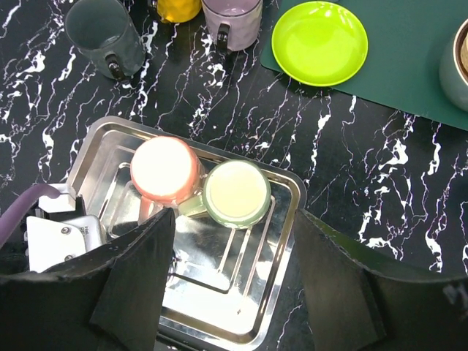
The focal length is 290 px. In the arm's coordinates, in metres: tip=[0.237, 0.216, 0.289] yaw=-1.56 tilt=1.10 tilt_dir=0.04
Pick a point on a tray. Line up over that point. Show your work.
Tray: pixel (227, 274)
Spot straight below the gripper: (247, 234)
Error right in the image ≈ -0.030 m
Error up in the image ≈ -0.056 m
Image right, in the arm's axes = (cos(yaw), sin(yaw)) = (cos(-1.56), sin(-1.56)) = (0.011, -1.000)
Image up, in the arm's axes = (-sin(yaw), cos(yaw)) = (1.000, 0.011)
Move = error right × image right + error up × image up = -0.030 × (0.011, -1.000) + (-0.056) × (1.000, 0.011) = (-0.056, 0.029) m
New position = tip + move = (0.237, 0.216) + (-0.056, 0.029) = (0.181, 0.245) m
Distance to move = √((-0.056)² + 0.029²) = 0.063 m
Lined up before the move (within 0.02 m)? 0.063 ≥ 0.02, so no
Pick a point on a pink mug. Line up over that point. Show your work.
Pink mug: pixel (166, 170)
Spot straight below the gripper: (247, 234)
Error right in the image ≈ -0.093 m
Error up in the image ≈ 0.073 m
Image right, in the arm's axes = (cos(yaw), sin(yaw)) = (cos(-1.56), sin(-1.56)) = (0.011, -1.000)
Image up, in the arm's axes = (-sin(yaw), cos(yaw)) = (1.000, 0.011)
Move = error right × image right + error up × image up = -0.093 × (0.011, -1.000) + 0.073 × (1.000, 0.011) = (0.072, 0.094) m
New position = tip + move = (0.237, 0.216) + (0.072, 0.094) = (0.309, 0.310) m
Distance to move = √(0.072² + 0.094²) = 0.118 m
Lined up before the move (within 0.02 m)? 0.118 ≥ 0.02, so no
